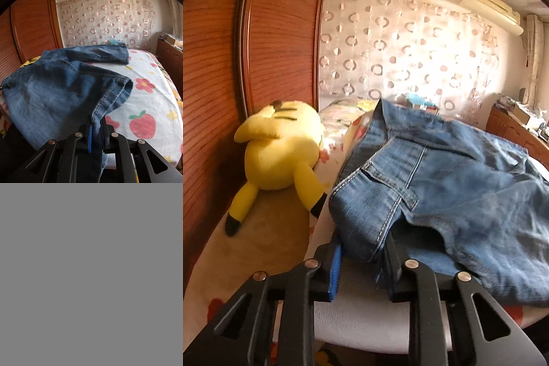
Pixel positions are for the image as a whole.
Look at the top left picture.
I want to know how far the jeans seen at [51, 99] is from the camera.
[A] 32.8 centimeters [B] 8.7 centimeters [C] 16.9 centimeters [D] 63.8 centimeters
C
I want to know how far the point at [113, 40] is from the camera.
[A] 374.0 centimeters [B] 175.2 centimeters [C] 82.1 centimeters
B
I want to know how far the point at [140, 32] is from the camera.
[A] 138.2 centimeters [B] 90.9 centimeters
A
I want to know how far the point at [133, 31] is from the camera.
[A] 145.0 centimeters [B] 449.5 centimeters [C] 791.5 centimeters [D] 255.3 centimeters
A
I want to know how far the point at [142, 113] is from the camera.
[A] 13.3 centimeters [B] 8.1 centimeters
A
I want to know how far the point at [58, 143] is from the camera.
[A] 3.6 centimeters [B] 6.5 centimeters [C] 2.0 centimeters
B
